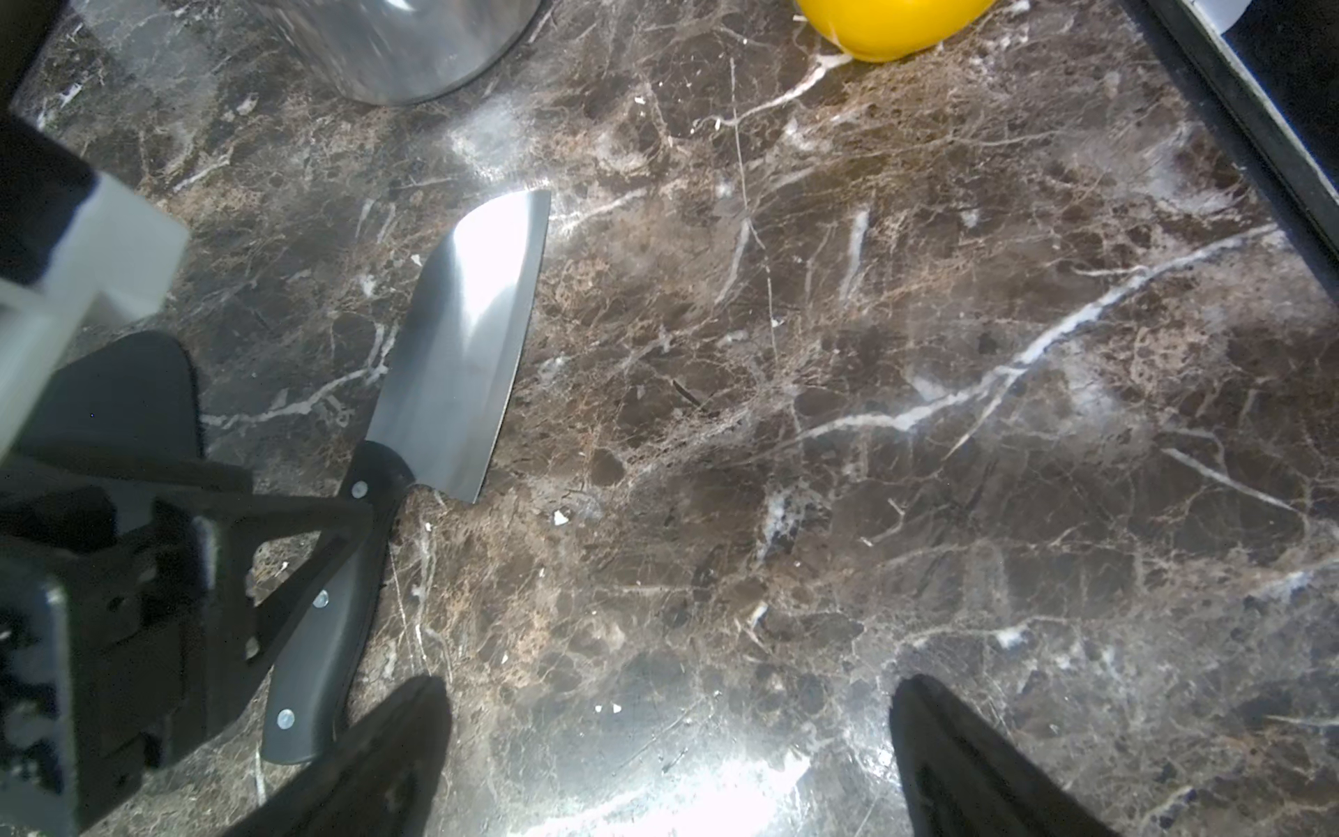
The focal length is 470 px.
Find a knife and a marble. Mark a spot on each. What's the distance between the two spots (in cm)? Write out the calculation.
Knife: at (443, 396), depth ≈ 23.5 cm
Marble: at (927, 396), depth ≈ 19.9 cm
Offset across the image ≈ 22.2 cm
Depth offset = 23.5 − 19.9 = 3.6 cm
Distance = √(offset across the image² + depth offset²) = √(22.2² + 3.6²) = 22.5 cm
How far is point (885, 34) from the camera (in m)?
0.21
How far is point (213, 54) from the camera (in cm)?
33.1
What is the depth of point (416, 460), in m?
0.23
